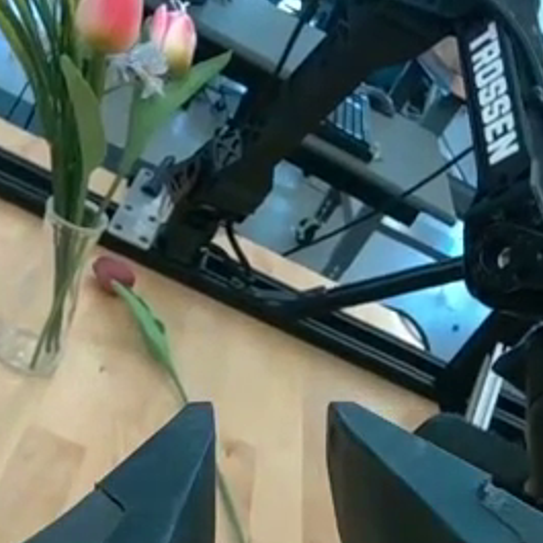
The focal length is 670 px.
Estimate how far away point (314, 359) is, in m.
0.76
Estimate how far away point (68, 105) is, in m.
0.40
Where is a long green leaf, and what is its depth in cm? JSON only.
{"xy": [87, 107], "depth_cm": 37.5}
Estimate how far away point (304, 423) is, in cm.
65.8
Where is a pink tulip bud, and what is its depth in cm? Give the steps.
Location: (109, 13)
Edge pixels: (78, 4), (142, 4)
Size in the image = 142 - 78 = 64 px
Physical size ~ 3.1 cm
Depth = focal length * physical size / size in the image = 670 * 3.1 / 64 = 32.5 cm
